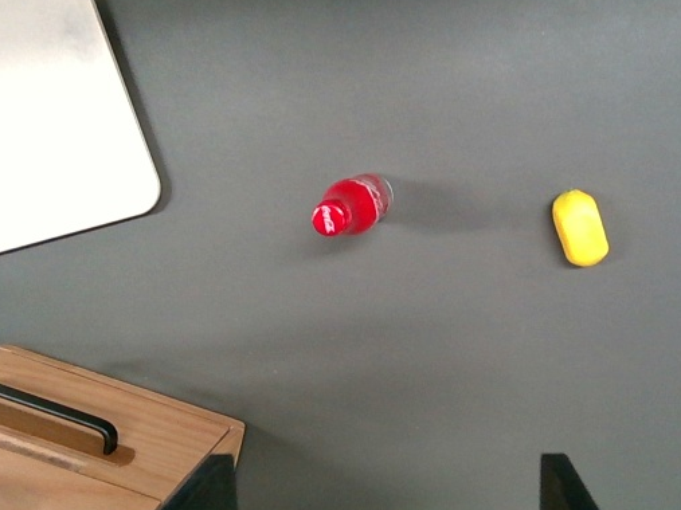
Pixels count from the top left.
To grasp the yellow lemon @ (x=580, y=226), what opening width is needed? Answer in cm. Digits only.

4.5

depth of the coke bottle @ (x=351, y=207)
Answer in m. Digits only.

0.419

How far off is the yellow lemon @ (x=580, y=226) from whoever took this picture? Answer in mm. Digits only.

519

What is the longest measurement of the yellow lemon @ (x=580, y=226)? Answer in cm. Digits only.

8.1

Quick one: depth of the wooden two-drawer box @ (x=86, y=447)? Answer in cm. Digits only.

53.2

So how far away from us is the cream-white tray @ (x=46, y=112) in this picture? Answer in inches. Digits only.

22.9

